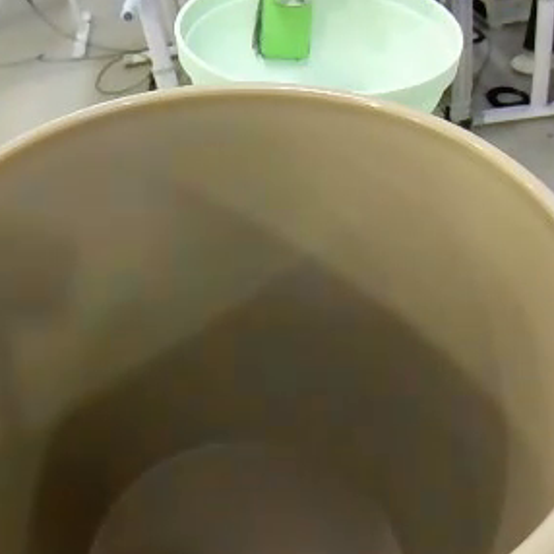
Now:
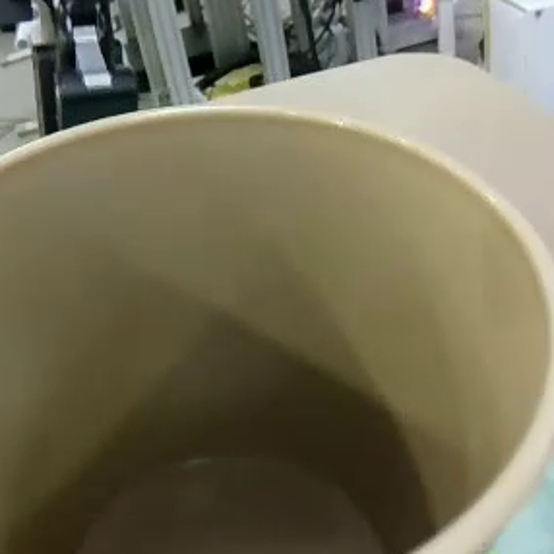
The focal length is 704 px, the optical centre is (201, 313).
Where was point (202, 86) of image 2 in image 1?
hidden
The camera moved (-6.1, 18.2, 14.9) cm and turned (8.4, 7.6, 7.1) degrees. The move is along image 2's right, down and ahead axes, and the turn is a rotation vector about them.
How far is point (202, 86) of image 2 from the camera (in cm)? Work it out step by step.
Match in image 1: hidden, so can't triangulate
Estimated depth ≈ 214.3 cm
